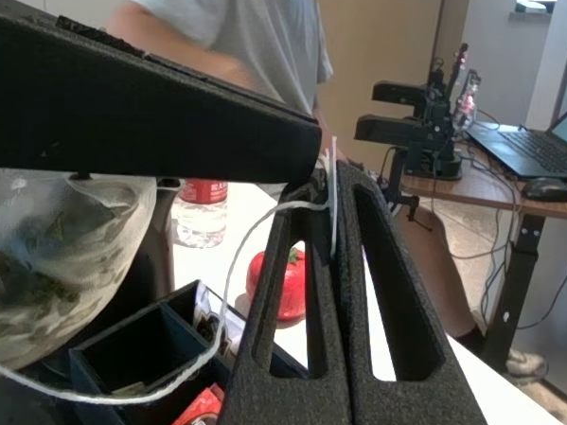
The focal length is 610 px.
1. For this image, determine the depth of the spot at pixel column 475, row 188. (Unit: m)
Its depth is about 1.24 m.
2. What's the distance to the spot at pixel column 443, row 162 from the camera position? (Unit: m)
I'd estimate 1.29 m.
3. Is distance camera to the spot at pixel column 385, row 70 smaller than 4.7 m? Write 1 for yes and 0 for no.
1
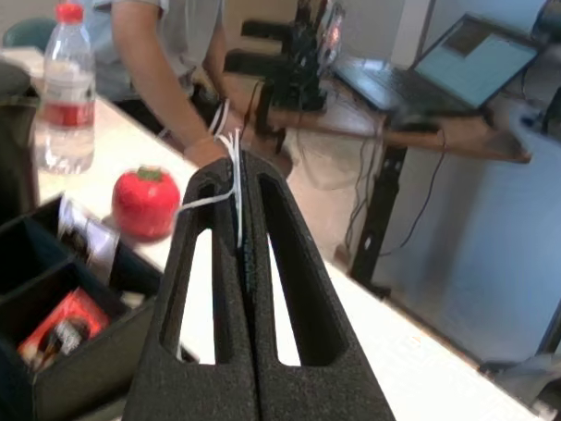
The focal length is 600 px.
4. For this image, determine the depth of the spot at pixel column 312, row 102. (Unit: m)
Its depth is about 1.32 m.
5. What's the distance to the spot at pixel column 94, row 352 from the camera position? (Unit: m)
I'd estimate 0.39 m.
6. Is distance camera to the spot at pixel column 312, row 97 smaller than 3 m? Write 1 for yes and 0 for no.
1
